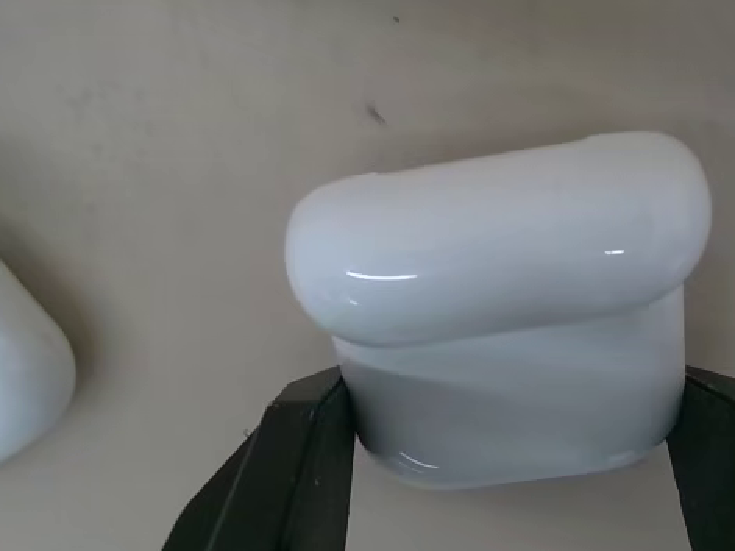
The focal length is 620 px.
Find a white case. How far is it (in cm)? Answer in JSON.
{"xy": [504, 311], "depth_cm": 7.4}
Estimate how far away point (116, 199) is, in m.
0.098
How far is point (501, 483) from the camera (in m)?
0.094
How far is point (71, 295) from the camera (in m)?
0.104
